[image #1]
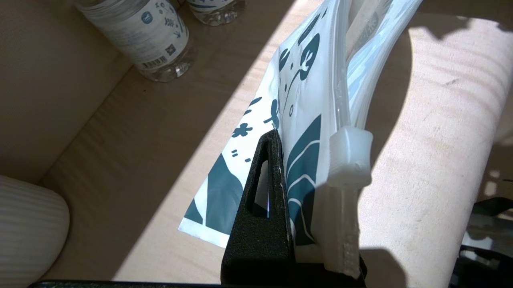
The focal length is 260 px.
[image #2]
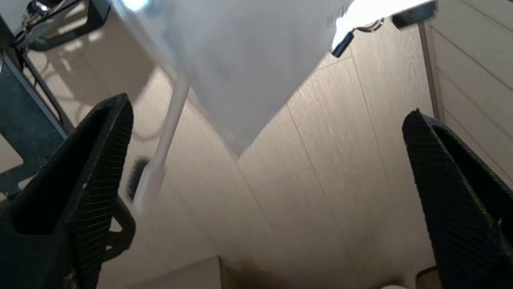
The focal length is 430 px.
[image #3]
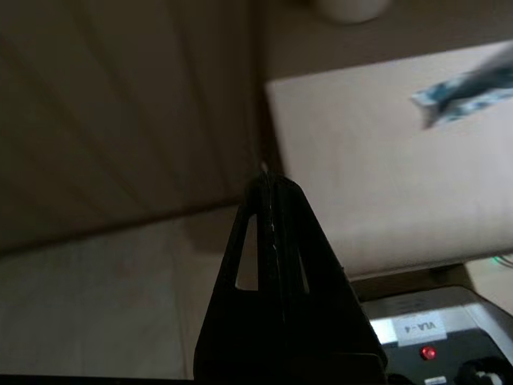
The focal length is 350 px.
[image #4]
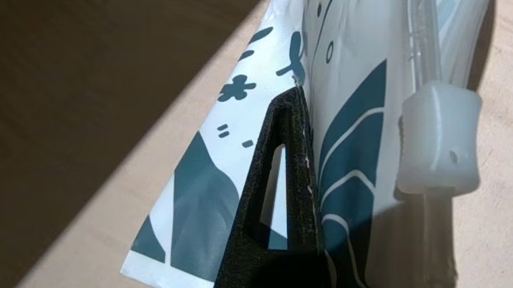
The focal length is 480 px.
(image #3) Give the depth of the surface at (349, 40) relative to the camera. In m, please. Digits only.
0.397
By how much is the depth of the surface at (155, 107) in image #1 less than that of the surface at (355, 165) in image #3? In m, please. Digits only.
0.063
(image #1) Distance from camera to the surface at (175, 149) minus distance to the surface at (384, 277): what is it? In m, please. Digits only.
0.083
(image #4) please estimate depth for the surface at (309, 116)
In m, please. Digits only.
0.110
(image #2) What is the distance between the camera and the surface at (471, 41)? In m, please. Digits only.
0.884
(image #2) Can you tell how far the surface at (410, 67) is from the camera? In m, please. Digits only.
1.189
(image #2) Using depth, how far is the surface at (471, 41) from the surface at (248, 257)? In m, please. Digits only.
1.050
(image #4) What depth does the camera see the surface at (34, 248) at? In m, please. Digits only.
0.224
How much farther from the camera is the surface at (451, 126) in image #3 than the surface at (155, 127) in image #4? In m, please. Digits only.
0.101
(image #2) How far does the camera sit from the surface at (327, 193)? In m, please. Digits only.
1.439
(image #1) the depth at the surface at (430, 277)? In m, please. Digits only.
0.159
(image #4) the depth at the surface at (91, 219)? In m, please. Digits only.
0.226
